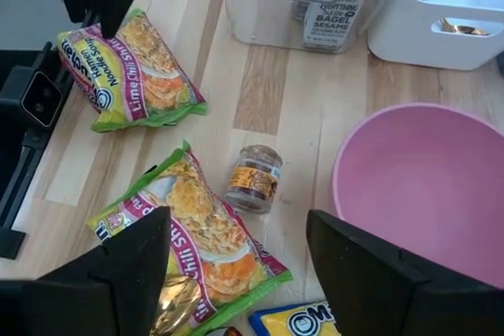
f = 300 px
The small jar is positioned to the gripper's right.
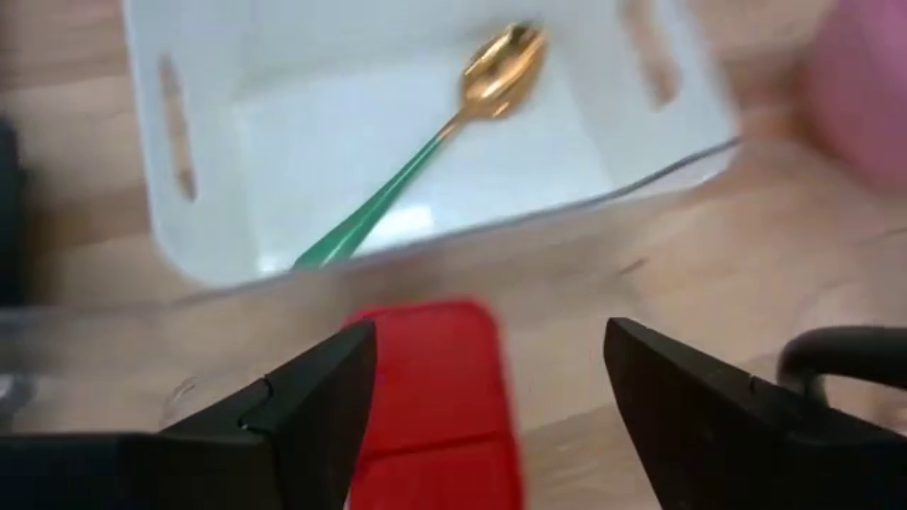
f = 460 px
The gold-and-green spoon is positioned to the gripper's left.
